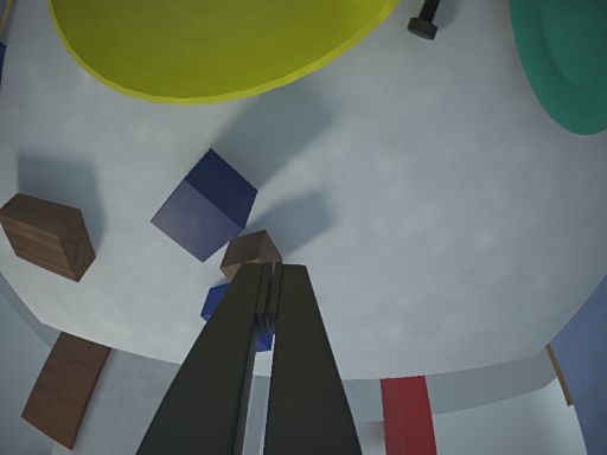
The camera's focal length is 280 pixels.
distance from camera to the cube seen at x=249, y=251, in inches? Around 7.4in
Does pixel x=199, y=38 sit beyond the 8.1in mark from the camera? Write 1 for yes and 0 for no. 0
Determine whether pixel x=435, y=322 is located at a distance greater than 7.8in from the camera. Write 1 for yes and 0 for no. 1
